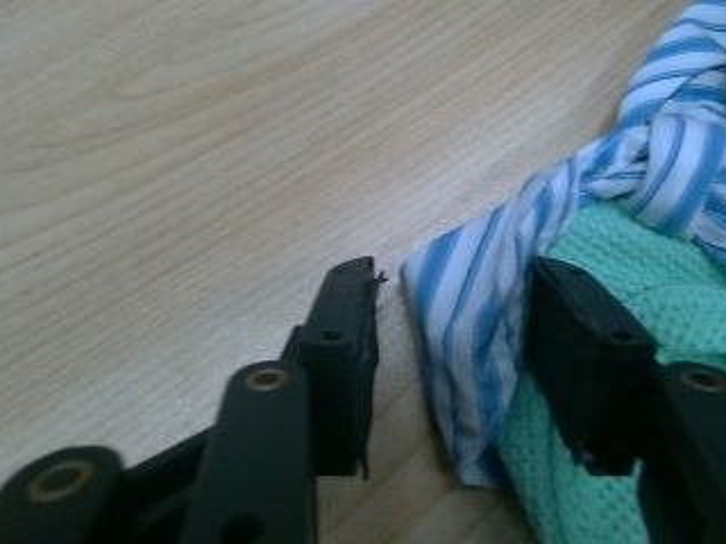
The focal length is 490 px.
[INFO] estimated depth of the point at 450,66: 0.130 m
[INFO] the point at 298,379 camera depth: 0.069 m
[INFO] the point at 5,109 distance from lens: 0.127 m
[INFO] distance between the point at 5,109 and the point at 30,166: 0.017 m
[INFO] distance from camera to the point at 448,513: 0.102 m
[INFO] the point at 30,166 camera depth: 0.123 m
[INFO] the point at 647,495 range from camera: 0.064 m
